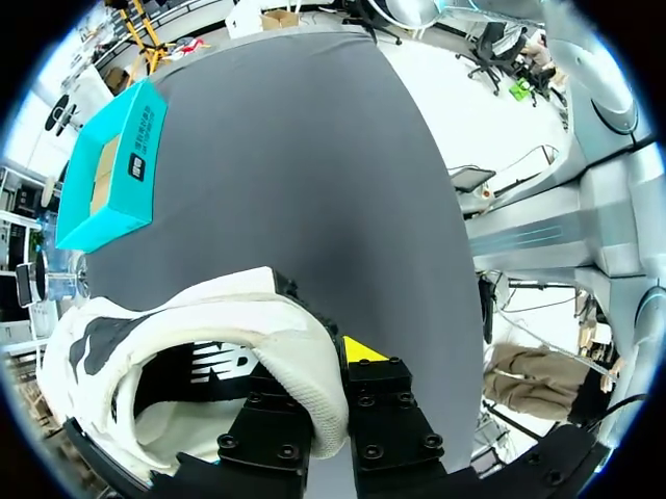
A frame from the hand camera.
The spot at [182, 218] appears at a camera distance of 36.1 centimeters.
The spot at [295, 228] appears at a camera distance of 38.0 centimeters.
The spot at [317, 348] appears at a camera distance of 8.0 centimeters.
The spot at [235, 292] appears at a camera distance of 11.4 centimeters.
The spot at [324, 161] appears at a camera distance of 39.6 centimeters.
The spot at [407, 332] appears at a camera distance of 38.3 centimeters.
